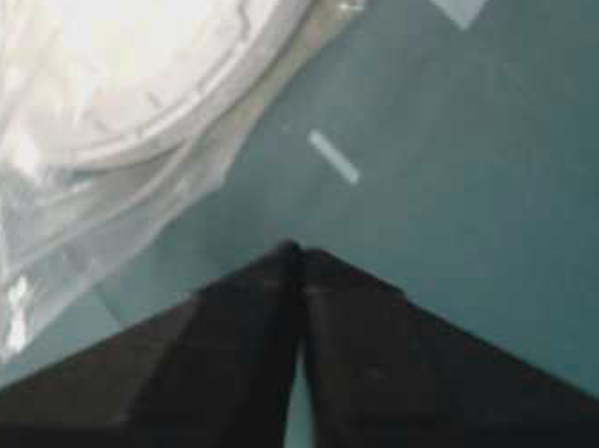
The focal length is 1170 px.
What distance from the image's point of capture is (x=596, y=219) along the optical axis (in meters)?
0.23

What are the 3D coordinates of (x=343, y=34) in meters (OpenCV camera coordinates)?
(0.010, -0.043, 0.268)

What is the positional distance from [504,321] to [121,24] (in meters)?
0.13

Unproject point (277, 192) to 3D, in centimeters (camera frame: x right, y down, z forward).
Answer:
(-0.5, -0.7, 27.8)

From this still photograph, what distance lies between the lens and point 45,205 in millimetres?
326

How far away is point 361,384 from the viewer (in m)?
0.10

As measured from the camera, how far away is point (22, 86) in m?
0.33

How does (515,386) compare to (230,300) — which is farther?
(230,300)

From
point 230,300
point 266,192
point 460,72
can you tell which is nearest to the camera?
point 230,300

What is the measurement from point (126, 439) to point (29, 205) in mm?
252

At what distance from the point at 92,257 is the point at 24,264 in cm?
2.8

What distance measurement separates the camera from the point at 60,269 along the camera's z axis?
323 millimetres

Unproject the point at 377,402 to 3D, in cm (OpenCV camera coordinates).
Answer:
(0.6, 1.4, 9.3)

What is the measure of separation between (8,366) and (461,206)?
15.5cm

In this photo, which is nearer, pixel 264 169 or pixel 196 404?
pixel 196 404

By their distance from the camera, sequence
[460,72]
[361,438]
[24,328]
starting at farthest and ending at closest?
1. [24,328]
2. [460,72]
3. [361,438]

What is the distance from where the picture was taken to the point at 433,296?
0.25 m

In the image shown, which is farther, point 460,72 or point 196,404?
point 460,72

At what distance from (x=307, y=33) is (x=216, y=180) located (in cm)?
4.4

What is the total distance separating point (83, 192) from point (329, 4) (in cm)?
9.1

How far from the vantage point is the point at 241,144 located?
28.5 cm

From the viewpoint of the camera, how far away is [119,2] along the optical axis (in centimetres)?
30.8

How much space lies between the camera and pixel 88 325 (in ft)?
1.04
